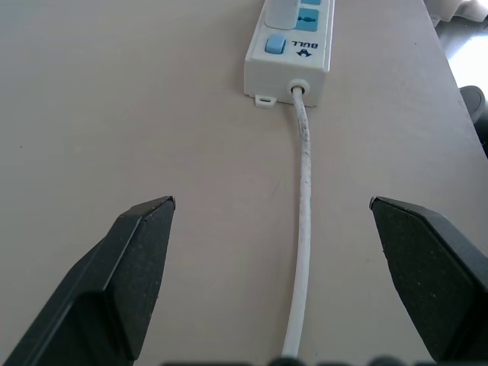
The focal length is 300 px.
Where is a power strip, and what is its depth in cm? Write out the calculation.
Position in the image: (285, 60)
Edges: (248, 50), (329, 56)
Apparent size = sqrt((329 - 248)**2 + (56 - 50)**2) = 81 px
True size ~ 5.6 cm
Depth = focal length * true size / apparent size = 300 * 5.6 / 81 = 20.7 cm
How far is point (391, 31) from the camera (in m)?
0.29
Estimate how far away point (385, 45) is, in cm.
27.6
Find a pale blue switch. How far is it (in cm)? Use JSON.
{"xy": [275, 45], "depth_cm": 20.1}
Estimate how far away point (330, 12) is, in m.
0.23
